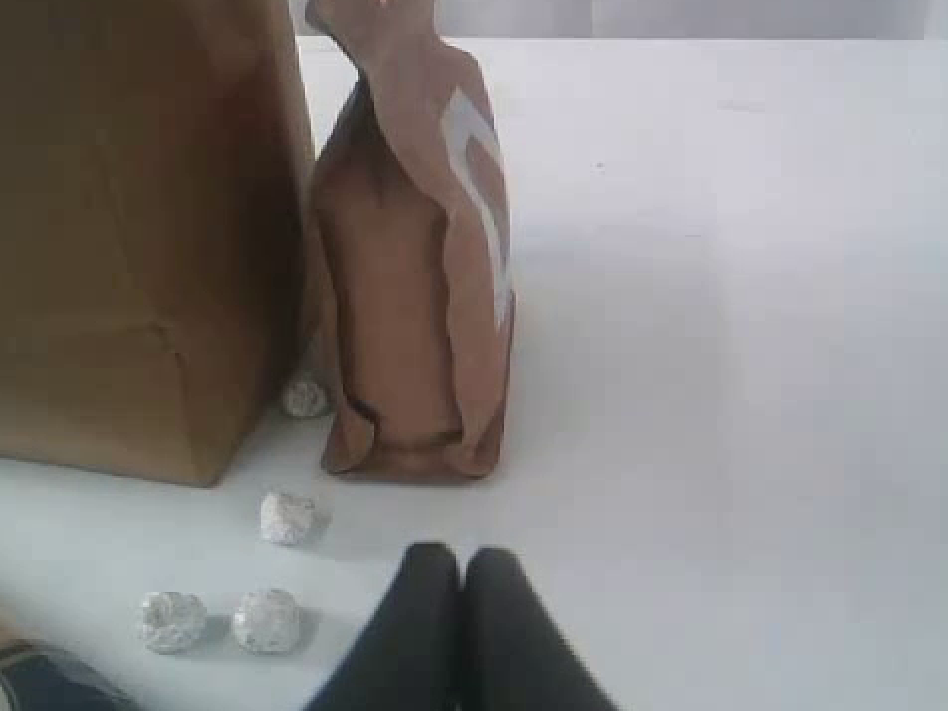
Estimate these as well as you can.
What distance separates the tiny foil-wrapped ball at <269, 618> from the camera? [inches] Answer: 12.2 inches.
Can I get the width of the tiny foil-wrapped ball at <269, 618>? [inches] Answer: 0.8 inches.
